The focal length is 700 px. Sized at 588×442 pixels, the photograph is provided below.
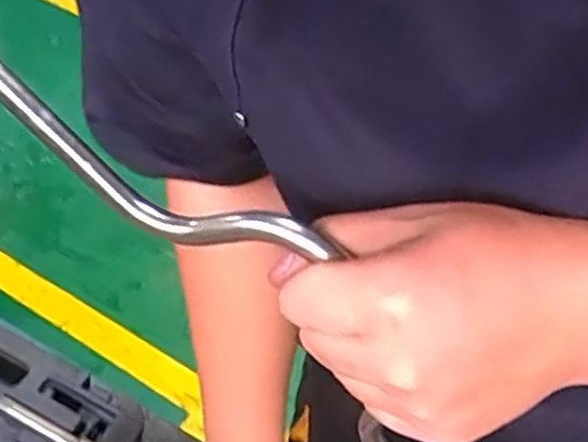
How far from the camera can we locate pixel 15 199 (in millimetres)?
1927

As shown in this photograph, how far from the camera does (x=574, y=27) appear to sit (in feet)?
0.798

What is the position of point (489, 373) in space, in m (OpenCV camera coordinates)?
(0.071, 0.056, 0.257)

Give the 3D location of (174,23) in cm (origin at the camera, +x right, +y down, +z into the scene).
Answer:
(-5.2, -8.4, 31.1)

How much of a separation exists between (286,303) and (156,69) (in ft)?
0.510

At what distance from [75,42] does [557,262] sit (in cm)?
277.1

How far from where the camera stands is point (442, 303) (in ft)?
0.806

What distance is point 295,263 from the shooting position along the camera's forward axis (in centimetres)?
28.5

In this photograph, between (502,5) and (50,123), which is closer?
(502,5)

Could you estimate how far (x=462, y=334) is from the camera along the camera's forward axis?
0.817 ft

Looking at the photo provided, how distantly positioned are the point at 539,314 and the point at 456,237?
41 mm

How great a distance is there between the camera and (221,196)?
46.0cm

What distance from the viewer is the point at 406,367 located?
247mm

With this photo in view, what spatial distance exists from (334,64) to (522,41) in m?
0.070

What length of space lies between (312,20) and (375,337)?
12.1 centimetres

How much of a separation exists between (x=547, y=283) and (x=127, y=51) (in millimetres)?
242

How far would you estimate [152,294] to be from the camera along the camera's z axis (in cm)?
173.2

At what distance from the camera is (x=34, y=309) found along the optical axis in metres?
1.651

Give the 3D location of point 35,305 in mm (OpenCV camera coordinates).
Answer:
(-623, 205, 1653)

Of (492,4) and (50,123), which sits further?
(50,123)
